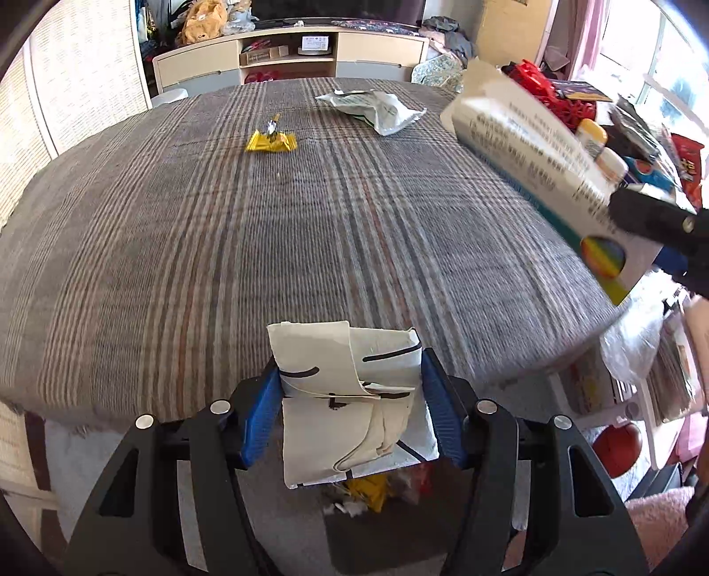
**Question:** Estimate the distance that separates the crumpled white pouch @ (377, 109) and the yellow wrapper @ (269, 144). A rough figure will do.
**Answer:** 13 cm.

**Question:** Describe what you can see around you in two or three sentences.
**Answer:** I'm holding a folded white paper or card item with black marks between my gripper's fingers, in front of a table covered with a striped cloth. A small yellow wrapper and a crumpled silvery-white packet lie on the table, and another gripper on the right holds a printed white carton. Behind the table is a light wooden cabinet with a dark screen on it, and there is a window on the right beside a lot of clutter.

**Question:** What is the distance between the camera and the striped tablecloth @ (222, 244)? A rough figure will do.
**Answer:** 16 cm.

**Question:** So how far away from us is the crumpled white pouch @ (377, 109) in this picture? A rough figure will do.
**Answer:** 26 cm.

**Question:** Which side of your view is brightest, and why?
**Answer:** The upper right is brightest, because daylight is coming in through a window there.

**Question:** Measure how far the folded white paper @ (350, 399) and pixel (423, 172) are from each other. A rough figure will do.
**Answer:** 21 cm.

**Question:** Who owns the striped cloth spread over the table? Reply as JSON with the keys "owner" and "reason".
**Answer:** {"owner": null, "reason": "I can't tell who owns the cloth from a photo."}

